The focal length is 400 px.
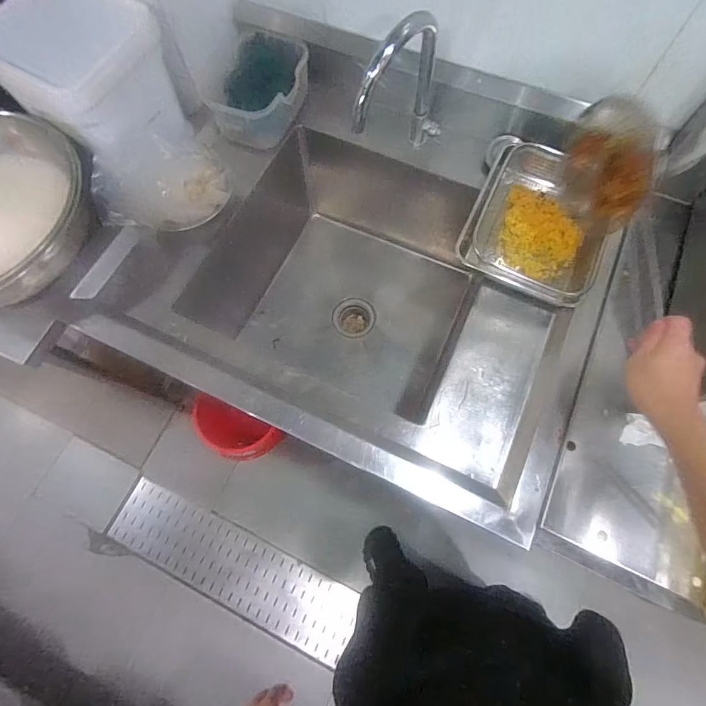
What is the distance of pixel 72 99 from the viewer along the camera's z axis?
2.097ft

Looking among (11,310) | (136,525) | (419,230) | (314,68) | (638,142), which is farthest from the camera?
(136,525)

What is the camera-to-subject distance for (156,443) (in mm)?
1468

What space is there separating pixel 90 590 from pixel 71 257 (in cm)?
118.8

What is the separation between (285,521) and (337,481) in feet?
0.703

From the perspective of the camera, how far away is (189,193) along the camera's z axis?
2.540 feet

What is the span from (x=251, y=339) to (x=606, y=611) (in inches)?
48.29

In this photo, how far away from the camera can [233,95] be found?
838 millimetres

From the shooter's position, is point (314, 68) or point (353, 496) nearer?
point (314, 68)

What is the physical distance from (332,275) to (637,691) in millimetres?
1324

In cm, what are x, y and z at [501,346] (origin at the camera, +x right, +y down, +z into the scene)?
(26.0, -1.1, 70.1)

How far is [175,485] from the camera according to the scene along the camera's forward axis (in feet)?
4.721

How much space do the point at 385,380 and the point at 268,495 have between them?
69.1 centimetres

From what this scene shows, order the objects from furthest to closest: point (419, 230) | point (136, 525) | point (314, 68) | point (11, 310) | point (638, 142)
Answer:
point (136, 525) > point (419, 230) > point (314, 68) > point (11, 310) > point (638, 142)

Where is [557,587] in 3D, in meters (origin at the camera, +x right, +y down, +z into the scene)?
(0.614, 0.701, 1.226)

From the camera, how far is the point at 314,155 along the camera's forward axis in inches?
38.65

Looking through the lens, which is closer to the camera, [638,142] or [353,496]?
[638,142]

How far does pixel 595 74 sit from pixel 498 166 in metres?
0.202

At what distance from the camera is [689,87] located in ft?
2.075

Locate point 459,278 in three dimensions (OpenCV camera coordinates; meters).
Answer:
(0.287, -0.202, 1.076)

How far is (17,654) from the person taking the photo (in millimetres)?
1235

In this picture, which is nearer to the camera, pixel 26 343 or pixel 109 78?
pixel 109 78

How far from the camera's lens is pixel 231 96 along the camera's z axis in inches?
33.04
